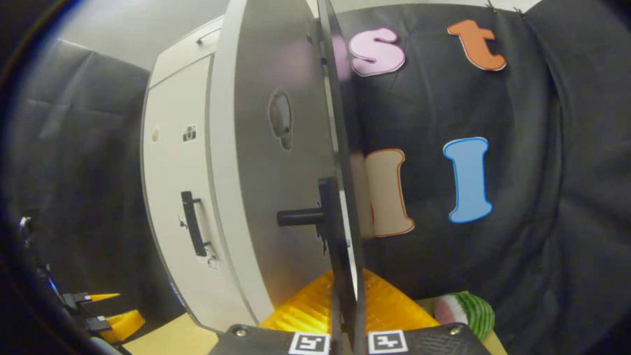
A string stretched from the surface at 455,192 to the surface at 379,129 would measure 33.1 centimetres.
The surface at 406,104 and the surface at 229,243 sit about 68.4 centimetres from each other.
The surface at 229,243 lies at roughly 9.8 centimetres from the camera.
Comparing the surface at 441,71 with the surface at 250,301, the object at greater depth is the surface at 441,71.
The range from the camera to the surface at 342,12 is 67.8 centimetres.
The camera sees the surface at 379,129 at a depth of 65.8 centimetres.
